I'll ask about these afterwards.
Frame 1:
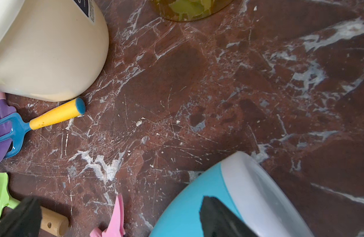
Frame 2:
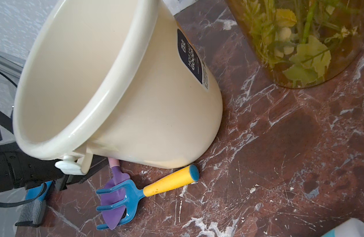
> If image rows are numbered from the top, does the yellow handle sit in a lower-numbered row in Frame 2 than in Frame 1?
No.
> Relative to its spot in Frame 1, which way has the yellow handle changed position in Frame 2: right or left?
Right.
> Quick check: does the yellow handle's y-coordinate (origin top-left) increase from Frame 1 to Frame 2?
Yes.
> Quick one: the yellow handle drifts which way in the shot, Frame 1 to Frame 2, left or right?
Right.
